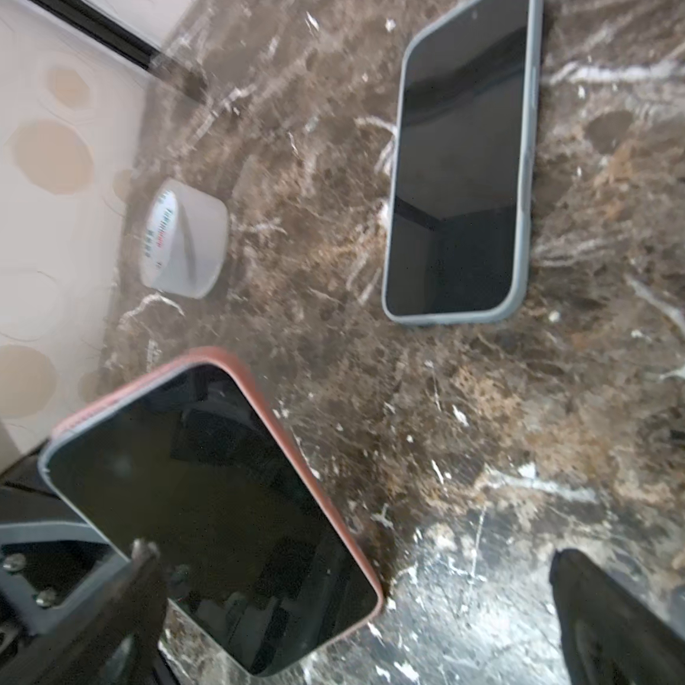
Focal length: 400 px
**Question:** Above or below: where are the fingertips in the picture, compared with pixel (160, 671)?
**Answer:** above

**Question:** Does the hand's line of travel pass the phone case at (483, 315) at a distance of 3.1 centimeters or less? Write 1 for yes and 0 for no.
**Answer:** 0

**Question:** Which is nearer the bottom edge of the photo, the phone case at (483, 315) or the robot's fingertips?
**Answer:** the robot's fingertips

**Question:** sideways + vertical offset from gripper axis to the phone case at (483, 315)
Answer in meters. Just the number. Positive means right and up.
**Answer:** 0.053, 0.023

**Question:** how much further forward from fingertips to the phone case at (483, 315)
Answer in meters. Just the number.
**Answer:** 0.096

